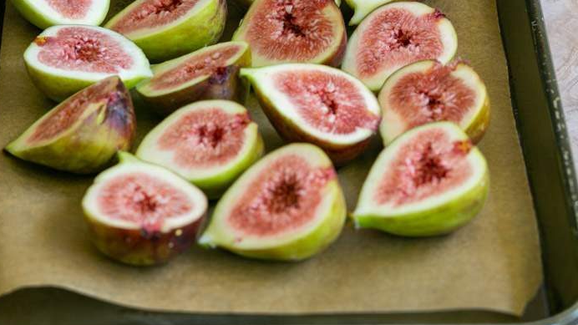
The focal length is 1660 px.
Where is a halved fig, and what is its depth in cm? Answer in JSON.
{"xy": [281, 208], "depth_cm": 67.6}
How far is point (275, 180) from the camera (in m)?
0.687
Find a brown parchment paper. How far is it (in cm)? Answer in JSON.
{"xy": [235, 283], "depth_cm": 66.5}
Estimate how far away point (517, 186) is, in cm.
71.2
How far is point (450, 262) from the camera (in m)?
0.675
